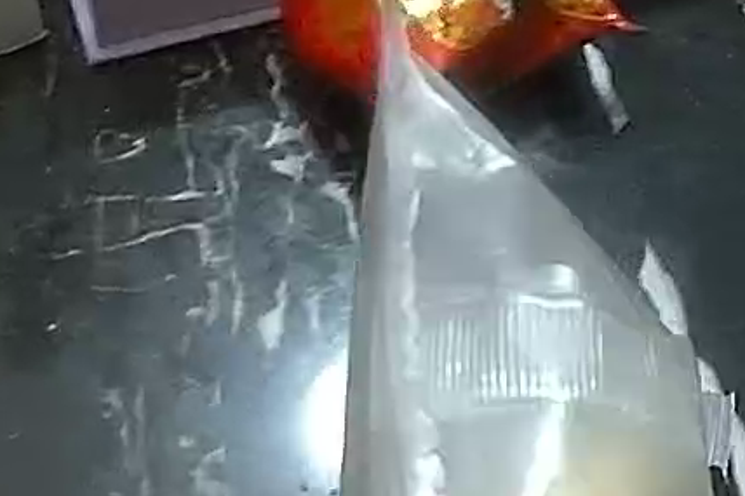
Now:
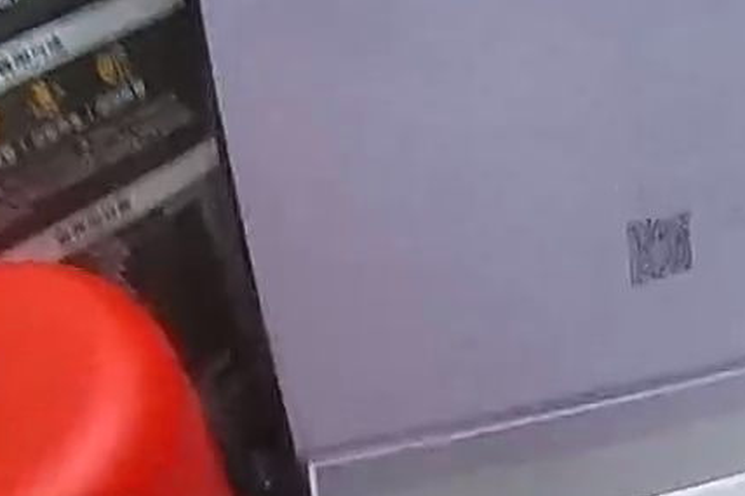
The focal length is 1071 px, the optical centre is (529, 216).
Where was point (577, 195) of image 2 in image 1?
out of view
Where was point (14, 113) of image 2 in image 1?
out of view
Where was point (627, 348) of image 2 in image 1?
out of view
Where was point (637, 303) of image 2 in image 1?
out of view
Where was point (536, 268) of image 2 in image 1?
out of view
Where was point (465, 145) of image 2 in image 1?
out of view
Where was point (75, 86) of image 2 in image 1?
out of view
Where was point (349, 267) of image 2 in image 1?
out of view
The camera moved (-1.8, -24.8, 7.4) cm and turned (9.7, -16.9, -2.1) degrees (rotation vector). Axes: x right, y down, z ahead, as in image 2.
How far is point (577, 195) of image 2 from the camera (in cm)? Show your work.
In image 1: out of view, so can't triangulate
Depth ≈ 29.3 cm
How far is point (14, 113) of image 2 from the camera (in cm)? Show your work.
In image 1: out of view, so can't triangulate
Depth ≈ 24.1 cm
